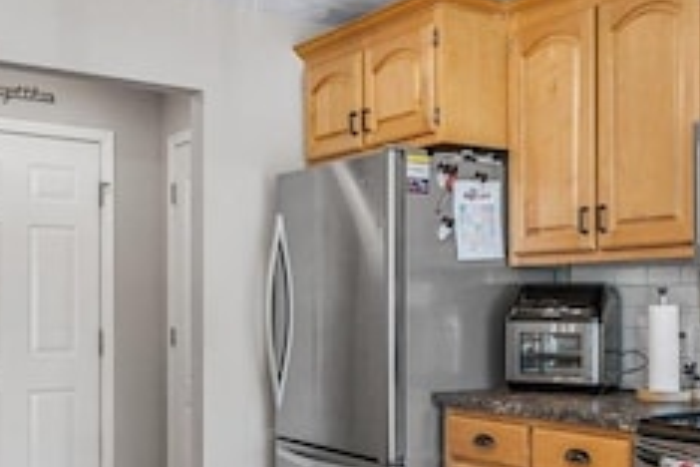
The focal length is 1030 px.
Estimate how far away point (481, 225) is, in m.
3.63
